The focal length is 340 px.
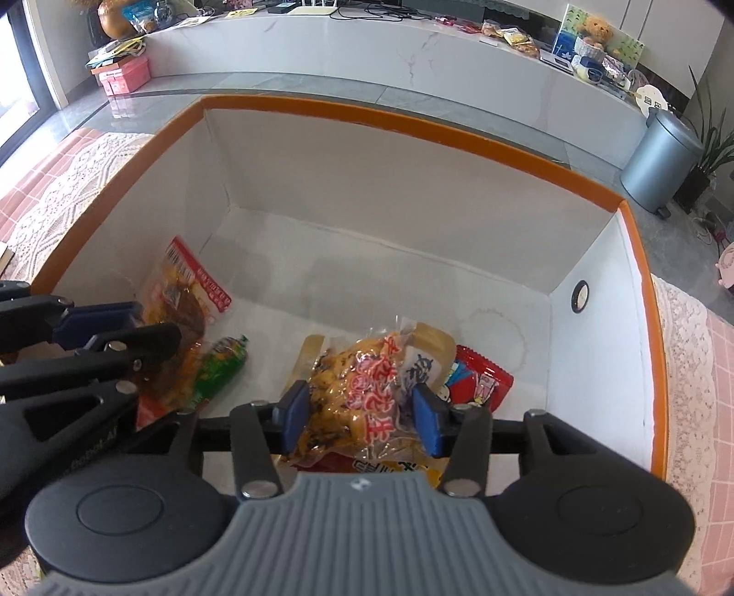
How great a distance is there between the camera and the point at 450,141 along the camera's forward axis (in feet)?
0.573

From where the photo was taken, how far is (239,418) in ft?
0.286

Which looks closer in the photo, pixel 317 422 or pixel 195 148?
pixel 317 422

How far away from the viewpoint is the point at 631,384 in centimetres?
12.5

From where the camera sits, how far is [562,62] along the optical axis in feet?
3.104

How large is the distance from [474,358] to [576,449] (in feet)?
0.446

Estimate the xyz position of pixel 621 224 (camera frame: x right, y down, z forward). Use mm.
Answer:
(155, -51, 160)

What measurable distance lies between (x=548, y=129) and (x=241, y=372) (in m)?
1.476

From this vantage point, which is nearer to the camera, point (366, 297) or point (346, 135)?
point (346, 135)

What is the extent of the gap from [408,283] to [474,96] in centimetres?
129.5

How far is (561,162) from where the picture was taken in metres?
1.063

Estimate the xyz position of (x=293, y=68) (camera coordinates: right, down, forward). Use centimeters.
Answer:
(-31.6, -107.7, 124.5)

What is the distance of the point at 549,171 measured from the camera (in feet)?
0.550

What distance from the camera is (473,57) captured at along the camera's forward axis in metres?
0.999

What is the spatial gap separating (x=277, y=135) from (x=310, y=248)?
0.303 feet

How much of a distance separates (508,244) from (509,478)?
158mm

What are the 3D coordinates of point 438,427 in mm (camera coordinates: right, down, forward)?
(22, 35, 96)

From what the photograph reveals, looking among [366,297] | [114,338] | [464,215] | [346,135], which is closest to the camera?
[114,338]

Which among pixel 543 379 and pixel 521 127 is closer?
pixel 543 379

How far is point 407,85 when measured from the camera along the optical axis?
3.943ft

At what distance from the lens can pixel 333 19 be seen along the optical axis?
1000mm

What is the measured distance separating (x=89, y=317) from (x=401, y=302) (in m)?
0.195

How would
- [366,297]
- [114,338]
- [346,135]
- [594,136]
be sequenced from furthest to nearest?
1. [594,136]
2. [366,297]
3. [346,135]
4. [114,338]
